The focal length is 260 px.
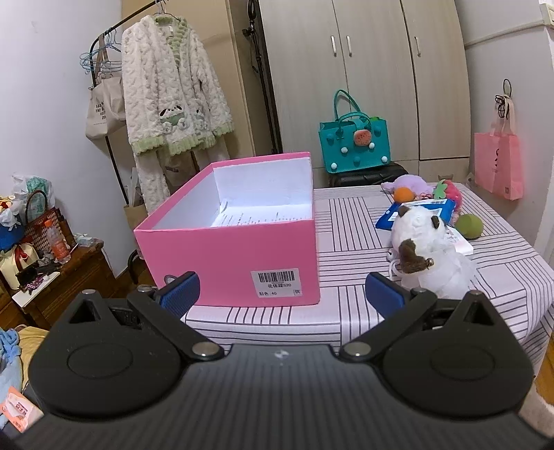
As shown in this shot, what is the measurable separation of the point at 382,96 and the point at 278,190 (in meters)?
0.893

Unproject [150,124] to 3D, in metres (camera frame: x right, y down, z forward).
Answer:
(-0.460, -0.316, 0.803)

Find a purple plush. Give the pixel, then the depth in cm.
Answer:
(409, 182), 48.1 cm

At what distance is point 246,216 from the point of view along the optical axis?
0.501 metres

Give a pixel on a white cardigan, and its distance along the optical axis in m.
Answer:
(173, 100), 0.891 m

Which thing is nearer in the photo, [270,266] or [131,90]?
[270,266]

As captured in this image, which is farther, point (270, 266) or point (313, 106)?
point (313, 106)

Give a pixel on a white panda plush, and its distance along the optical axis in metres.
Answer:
(429, 246), 0.268 metres

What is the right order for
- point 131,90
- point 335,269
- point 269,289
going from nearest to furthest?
point 269,289, point 335,269, point 131,90

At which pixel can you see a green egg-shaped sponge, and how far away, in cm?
(469, 226), 31.7 cm

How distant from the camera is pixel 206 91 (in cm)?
108.9

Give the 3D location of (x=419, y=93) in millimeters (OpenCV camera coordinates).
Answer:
(685, -584, 1031)

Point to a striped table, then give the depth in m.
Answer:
(350,222), 0.440 m

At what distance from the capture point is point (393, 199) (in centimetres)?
49.6

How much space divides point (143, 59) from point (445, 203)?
1029 millimetres

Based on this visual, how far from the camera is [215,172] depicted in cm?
51.4

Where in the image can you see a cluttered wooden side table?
(52, 273)

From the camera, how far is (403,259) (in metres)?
0.253

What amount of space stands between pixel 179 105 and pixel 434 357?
3.553 ft

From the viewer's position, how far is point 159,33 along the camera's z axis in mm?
787

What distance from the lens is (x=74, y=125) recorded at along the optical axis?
0.998 m

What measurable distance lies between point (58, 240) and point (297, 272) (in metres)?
0.965

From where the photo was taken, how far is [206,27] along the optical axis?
106.2 cm
